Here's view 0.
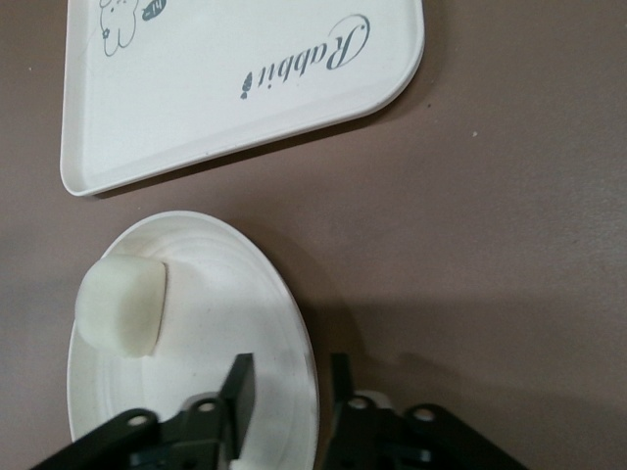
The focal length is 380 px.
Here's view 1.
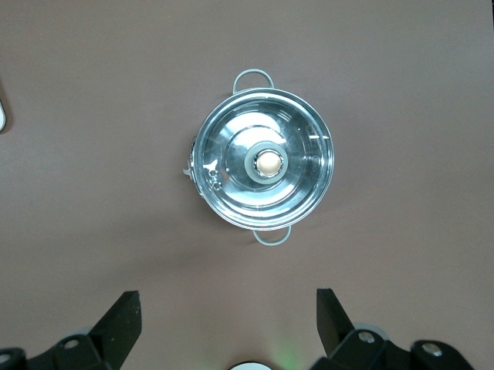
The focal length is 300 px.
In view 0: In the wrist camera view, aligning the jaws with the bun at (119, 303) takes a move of 10 centimetres left and 2 centimetres up.
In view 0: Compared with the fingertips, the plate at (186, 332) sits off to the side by 6 centimetres left.
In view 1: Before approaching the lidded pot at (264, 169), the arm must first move 4 centimetres right and 5 centimetres up.
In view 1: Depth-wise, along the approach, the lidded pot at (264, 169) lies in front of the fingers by 30 centimetres.
